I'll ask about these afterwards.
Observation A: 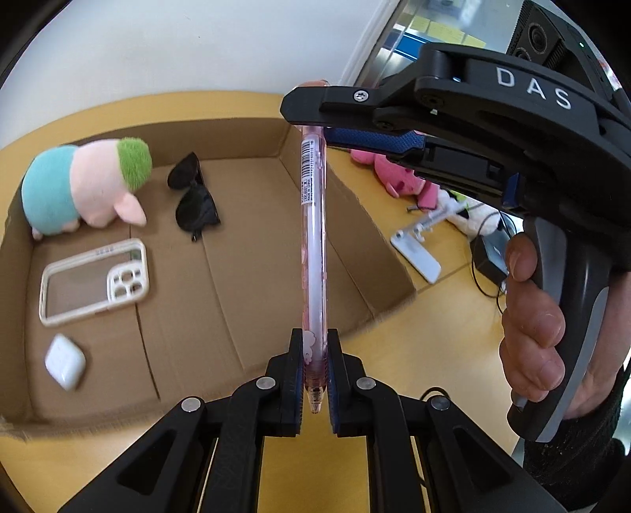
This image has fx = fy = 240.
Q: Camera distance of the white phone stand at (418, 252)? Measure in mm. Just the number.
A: 413
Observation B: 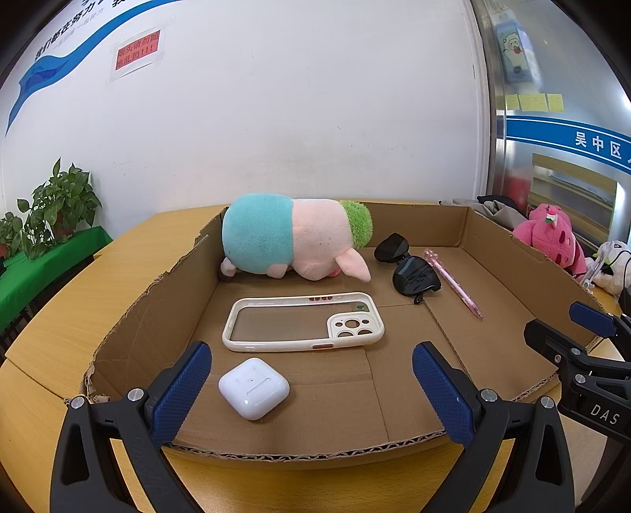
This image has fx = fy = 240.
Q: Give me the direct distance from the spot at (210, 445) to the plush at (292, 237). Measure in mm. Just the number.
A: 224
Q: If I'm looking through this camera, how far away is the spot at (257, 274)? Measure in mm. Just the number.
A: 335
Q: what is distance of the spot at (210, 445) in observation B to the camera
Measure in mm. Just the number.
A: 127
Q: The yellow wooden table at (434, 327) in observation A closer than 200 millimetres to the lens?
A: No
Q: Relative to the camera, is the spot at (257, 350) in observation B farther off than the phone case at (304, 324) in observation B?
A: No
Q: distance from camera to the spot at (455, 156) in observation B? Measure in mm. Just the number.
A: 782
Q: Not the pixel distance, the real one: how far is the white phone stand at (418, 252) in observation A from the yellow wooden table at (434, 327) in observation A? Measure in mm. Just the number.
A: 143
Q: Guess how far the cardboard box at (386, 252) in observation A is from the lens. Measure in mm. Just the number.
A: 262
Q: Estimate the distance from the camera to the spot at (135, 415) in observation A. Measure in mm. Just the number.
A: 147
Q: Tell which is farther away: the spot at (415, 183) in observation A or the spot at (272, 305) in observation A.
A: spot at (415, 183) in observation A
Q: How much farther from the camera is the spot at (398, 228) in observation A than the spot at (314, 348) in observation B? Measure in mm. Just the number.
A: 237
